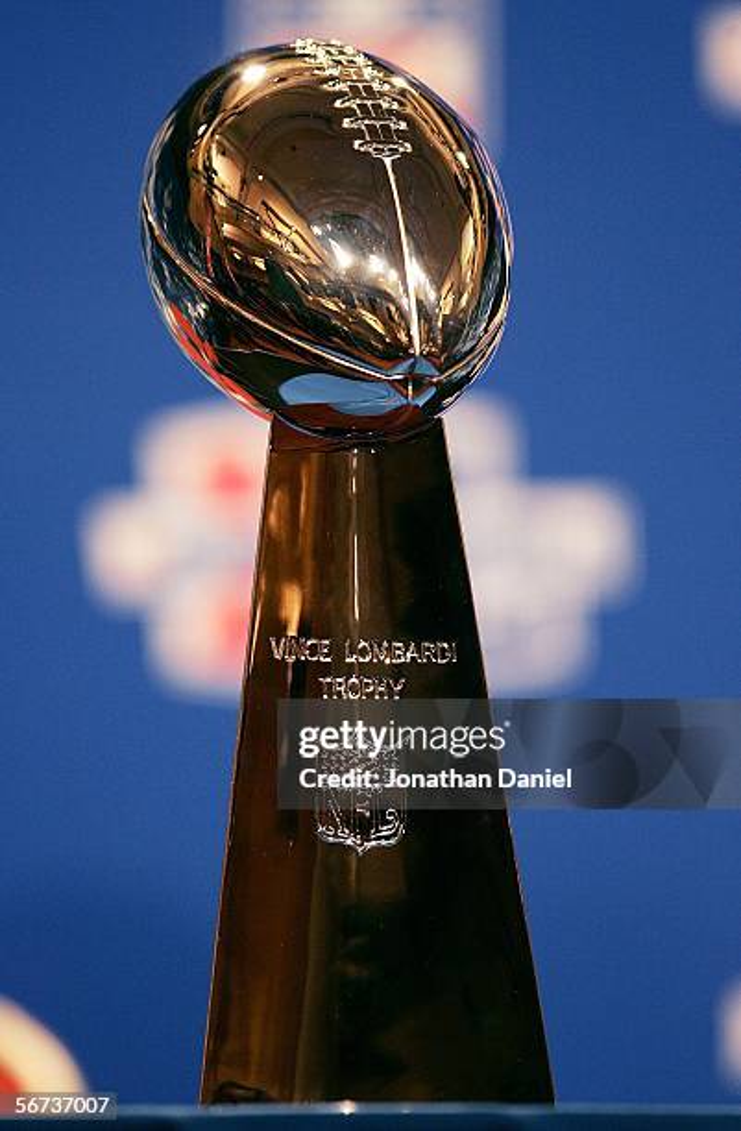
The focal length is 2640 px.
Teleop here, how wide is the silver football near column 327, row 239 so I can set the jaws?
roughly 0.18 m
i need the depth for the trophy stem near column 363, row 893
roughly 1.37 m
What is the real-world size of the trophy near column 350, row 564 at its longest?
roughly 0.55 m
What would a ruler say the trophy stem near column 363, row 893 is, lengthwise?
roughly 0.34 m
